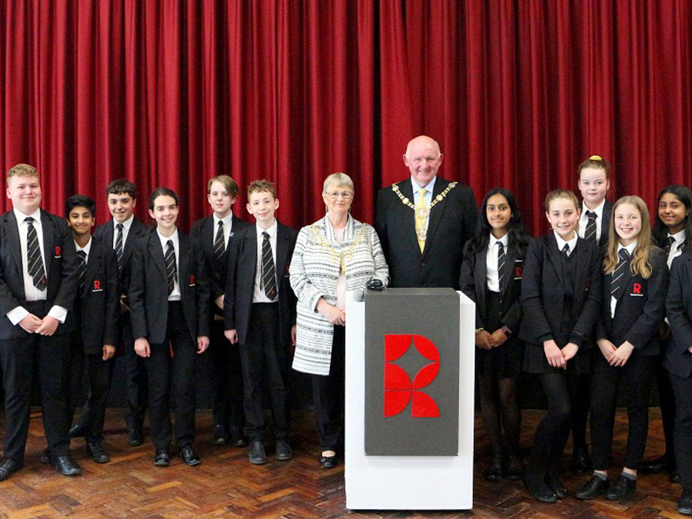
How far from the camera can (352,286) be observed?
3174 millimetres

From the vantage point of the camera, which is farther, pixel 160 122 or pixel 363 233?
pixel 160 122

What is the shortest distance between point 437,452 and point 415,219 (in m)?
1.25

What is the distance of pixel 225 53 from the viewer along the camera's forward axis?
177 inches

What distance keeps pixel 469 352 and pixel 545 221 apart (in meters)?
1.90

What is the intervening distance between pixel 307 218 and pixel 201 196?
727 mm

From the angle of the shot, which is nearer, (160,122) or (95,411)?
(95,411)

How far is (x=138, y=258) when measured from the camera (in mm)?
3330

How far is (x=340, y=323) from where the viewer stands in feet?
10.4

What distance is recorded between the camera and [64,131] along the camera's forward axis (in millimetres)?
4491

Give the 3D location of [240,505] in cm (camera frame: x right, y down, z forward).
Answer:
(-45, 104, 284)

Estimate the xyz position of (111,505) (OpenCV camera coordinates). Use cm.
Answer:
(-99, 104, 284)

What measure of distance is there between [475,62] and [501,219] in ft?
5.39

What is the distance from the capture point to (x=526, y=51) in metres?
4.35

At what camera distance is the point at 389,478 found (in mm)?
2755

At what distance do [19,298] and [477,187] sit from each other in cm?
275

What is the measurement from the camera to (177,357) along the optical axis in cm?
340

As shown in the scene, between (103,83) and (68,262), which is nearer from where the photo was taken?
(68,262)

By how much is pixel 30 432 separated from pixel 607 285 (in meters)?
3.22

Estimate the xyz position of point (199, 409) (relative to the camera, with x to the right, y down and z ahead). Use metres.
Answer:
(-0.96, 0.98, 4.41)

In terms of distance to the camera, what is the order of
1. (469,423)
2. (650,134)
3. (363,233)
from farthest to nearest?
(650,134), (363,233), (469,423)

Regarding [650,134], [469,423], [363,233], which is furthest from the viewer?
[650,134]

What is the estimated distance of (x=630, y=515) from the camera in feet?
8.90
